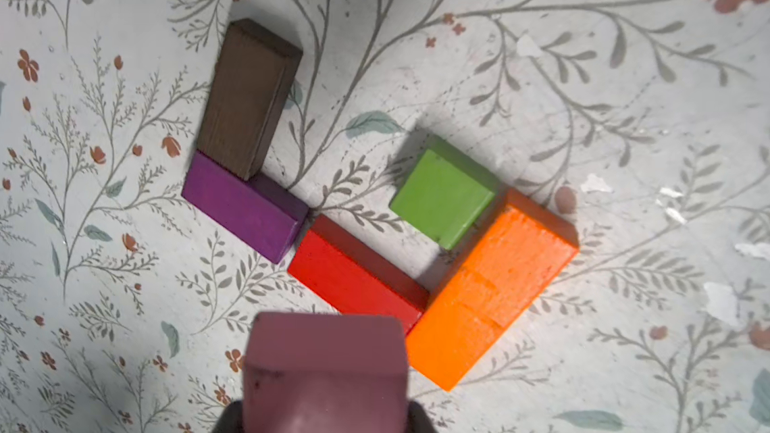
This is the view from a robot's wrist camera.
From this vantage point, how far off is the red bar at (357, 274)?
0.202 m
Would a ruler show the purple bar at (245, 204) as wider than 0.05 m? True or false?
False
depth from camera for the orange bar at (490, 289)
0.179 m
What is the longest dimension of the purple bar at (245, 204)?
0.060 m
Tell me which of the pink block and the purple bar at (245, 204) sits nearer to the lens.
The pink block
